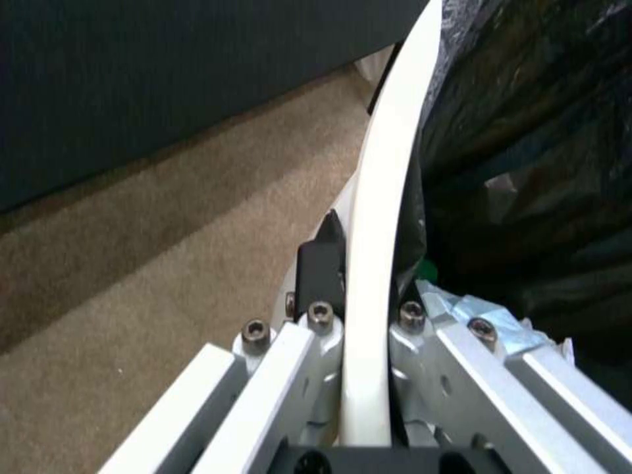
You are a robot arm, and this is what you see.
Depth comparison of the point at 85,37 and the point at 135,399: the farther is the point at 135,399.
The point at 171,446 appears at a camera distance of 62 millimetres.
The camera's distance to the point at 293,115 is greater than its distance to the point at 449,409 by 658 millimetres.
